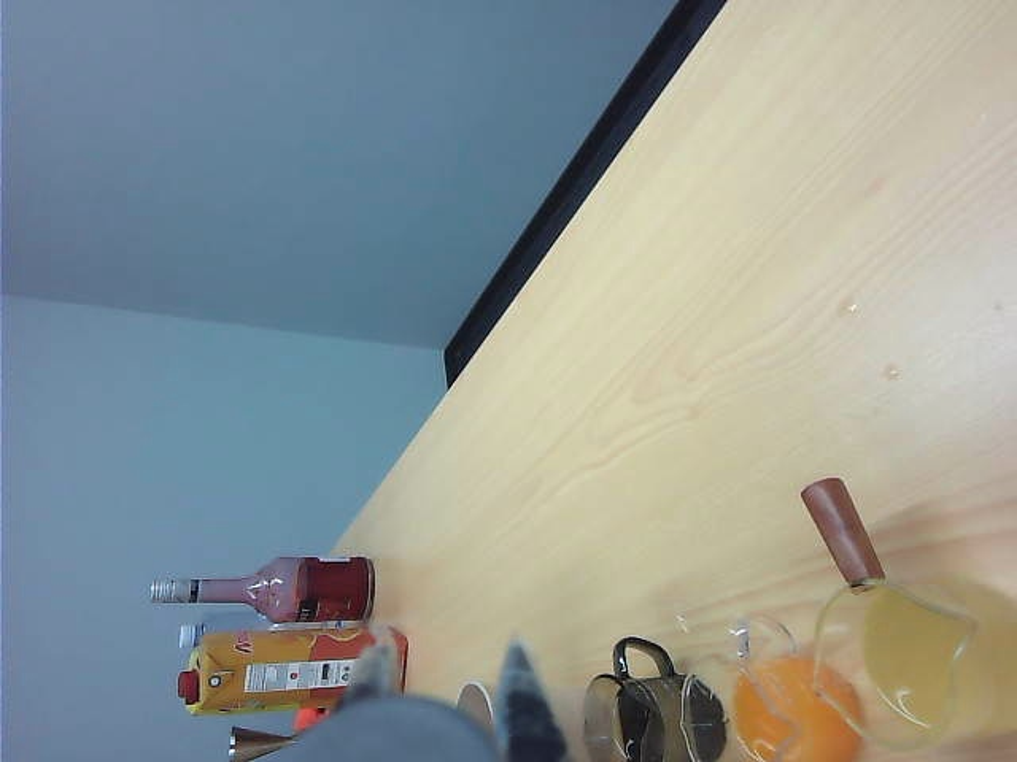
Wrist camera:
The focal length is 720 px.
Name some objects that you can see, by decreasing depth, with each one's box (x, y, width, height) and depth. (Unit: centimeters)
red glass bottle: [151, 557, 222, 65]; 98.2 cm
dark glass mug: [585, 637, 141, 125]; 39.0 cm
glass cup: [685, 614, 176, 148]; 33.7 cm

